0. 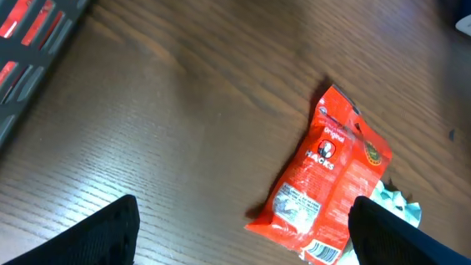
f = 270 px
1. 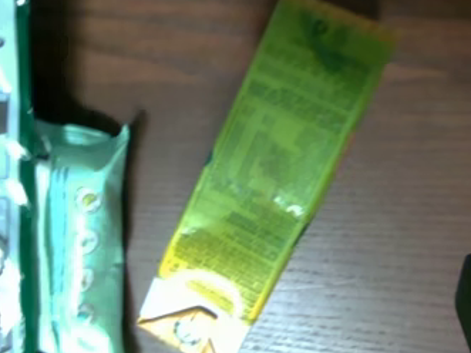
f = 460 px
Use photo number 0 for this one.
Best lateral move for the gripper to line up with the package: left.
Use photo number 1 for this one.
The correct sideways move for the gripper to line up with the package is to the right.
